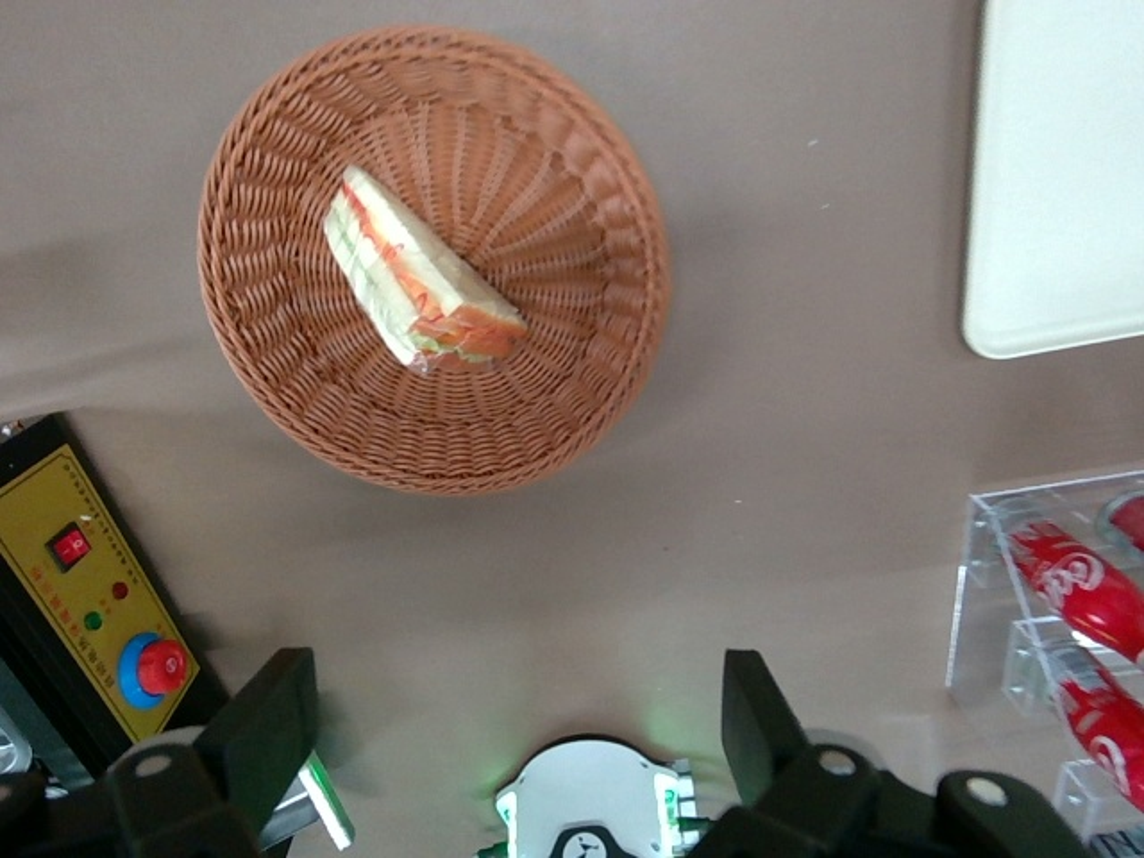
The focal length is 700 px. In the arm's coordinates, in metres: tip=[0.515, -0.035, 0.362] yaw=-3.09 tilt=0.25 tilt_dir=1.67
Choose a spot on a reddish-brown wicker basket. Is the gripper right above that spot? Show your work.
Reddish-brown wicker basket: pixel (483, 134)
Where the gripper would land: (549, 307)
Offset right in the image ≈ -0.039 m
Offset up in the image ≈ 0.112 m
Image right, in the arm's axes = (cos(yaw), sin(yaw)) = (cos(-3.09), sin(-3.09)) = (-0.999, -0.052)
Image up, in the arm's axes = (-sin(yaw), cos(yaw)) = (0.052, -0.999)
Move = offset right × image right + offset up × image up = -0.039 × (-0.999, -0.052) + 0.112 × (0.052, -0.999) = (0.045, -0.110) m
New position = tip + move = (0.515, -0.035) + (0.045, -0.110) = (0.560, -0.145) m
Distance to move = √(0.045² + (-0.110)²) = 0.119 m
Lined up (within 0.02 m)? 0.119 ≥ 0.02, so no
